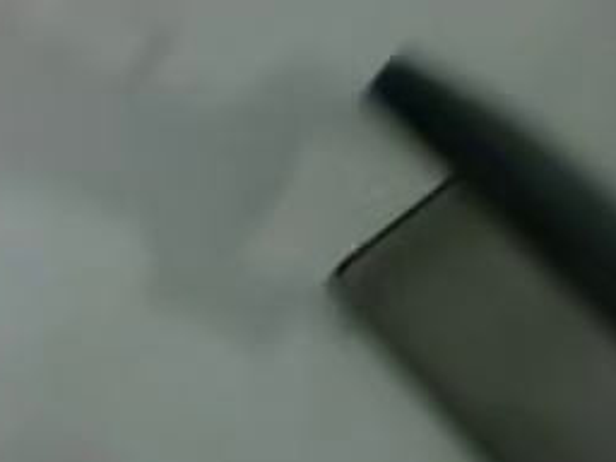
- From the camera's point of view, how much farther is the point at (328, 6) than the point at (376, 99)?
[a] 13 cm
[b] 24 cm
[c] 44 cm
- a
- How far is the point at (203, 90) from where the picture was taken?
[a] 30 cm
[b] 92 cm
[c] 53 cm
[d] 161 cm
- c
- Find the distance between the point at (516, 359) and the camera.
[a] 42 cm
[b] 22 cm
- a
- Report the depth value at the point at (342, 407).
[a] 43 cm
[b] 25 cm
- a
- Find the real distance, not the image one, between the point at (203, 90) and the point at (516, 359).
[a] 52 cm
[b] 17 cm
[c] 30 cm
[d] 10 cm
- b
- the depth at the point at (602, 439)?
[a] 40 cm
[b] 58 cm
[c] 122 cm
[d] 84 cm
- a
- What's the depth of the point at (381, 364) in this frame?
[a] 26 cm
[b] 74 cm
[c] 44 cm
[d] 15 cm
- c
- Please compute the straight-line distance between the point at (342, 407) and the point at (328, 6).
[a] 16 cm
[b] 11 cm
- a
